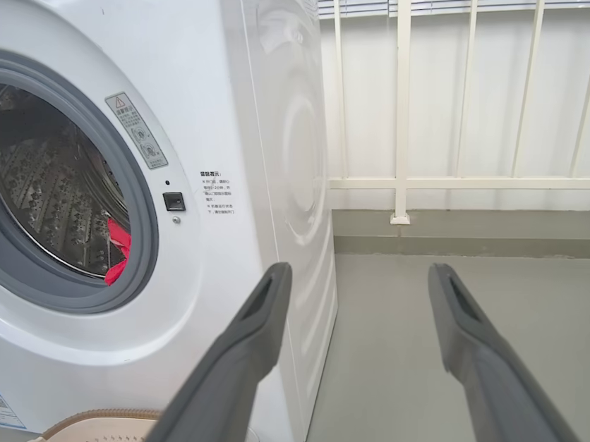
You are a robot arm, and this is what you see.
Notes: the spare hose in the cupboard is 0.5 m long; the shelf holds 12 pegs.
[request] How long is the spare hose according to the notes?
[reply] 0.5 m
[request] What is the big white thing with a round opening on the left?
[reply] A washing machine
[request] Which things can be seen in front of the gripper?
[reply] Front-loading washer, red cloth, railing, beige basket, floor
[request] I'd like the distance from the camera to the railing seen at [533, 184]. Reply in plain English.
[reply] Looking through the camera, the railing seen at [533, 184] is about 99.2 cm away.
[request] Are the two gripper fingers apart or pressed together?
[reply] Apart
